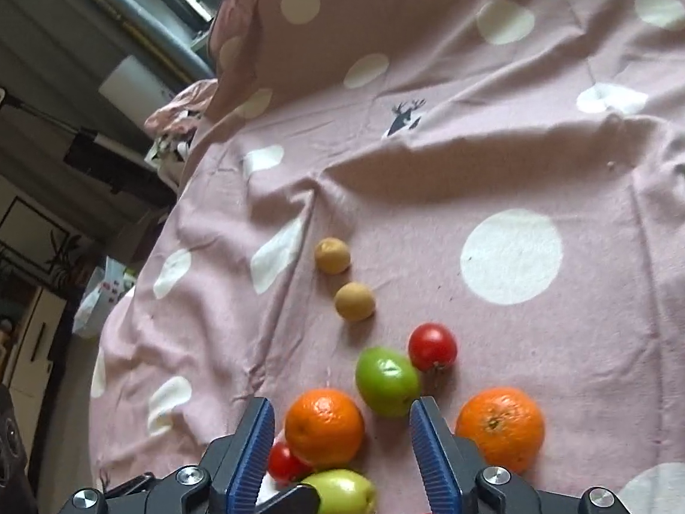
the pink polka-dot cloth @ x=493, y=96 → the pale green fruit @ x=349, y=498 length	12.5 inches
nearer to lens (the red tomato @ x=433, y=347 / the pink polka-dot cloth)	The red tomato
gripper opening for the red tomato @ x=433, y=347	1.0 inches
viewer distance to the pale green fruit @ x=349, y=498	6.6 inches
